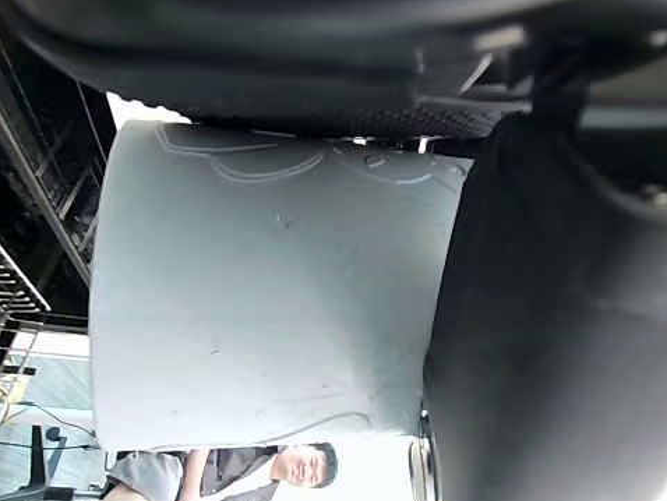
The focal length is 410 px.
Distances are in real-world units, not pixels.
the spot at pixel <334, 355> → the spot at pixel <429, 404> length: 18 mm
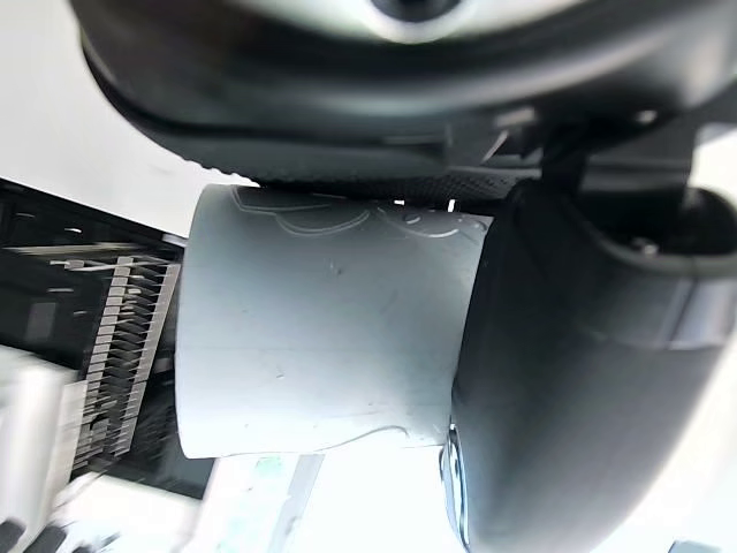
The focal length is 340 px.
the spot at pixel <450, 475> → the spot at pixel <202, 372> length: 57 mm
